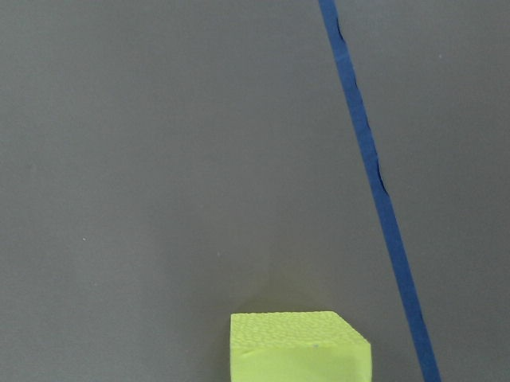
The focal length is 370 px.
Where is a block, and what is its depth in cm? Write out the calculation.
Pixel: (289, 346)
Edges: (230, 346), (370, 346)
Size in the image = 370 − 230 = 140 px
Actual size ≈ 5.7 cm
Distance = focal length × actual size ÷ size in the image = 370 × 5.7 ÷ 140 = 15.1 cm
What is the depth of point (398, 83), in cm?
22.4
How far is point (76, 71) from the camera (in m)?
0.216
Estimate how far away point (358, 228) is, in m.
0.217
